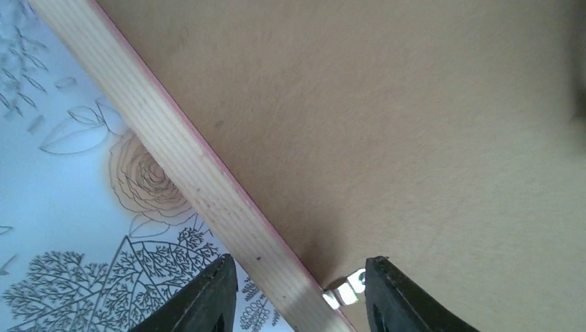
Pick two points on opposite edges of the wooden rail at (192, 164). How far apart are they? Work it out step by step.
Physical size ≈ 1.6 cm
Edges: (172, 180), (211, 149)
Size in pixels = sqrt((211 - 172)^2 + (180 - 149)^2) = 50 px
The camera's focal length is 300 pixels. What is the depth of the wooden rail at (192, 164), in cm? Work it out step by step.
Depth = focal length * physical size / size in pixels = 300 * 1.6 / 50 = 9.6 cm
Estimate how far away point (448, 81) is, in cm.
11.7
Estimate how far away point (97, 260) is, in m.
0.115
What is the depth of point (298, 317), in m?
0.101
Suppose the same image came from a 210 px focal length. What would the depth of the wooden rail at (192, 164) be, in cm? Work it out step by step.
Depth = focal length * physical size / size in pixels = 210 * 1.6 / 50 = 6.7 cm
